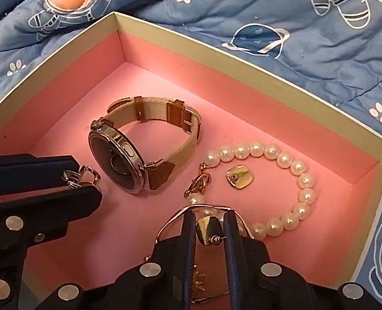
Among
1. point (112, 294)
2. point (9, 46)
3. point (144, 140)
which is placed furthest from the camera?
point (9, 46)

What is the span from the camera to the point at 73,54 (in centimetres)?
16.0

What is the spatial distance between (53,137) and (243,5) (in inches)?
7.10

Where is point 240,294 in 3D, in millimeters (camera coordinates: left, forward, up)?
(-14, 73, -43)

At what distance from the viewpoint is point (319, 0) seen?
160mm

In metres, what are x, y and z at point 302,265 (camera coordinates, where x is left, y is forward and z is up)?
(-0.059, 0.127, -0.060)

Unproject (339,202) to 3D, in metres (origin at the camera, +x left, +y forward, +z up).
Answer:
(-0.089, 0.142, -0.029)

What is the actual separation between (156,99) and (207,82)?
0.112 feet

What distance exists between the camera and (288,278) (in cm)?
7.3

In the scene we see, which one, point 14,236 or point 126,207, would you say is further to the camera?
point 126,207

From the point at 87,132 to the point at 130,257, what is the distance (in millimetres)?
90

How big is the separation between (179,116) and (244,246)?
3.77 inches

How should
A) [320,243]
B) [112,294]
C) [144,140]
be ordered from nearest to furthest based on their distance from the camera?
[112,294] < [320,243] < [144,140]

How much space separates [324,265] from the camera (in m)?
0.118

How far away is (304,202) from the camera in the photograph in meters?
0.142

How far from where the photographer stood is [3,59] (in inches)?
7.81

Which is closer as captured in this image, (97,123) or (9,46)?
(97,123)

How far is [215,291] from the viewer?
0.124 meters

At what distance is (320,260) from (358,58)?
0.158 metres

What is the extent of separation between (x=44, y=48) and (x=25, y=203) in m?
0.192

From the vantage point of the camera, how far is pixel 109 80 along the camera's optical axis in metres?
0.197

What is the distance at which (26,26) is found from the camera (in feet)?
0.639

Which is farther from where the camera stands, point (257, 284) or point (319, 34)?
point (319, 34)
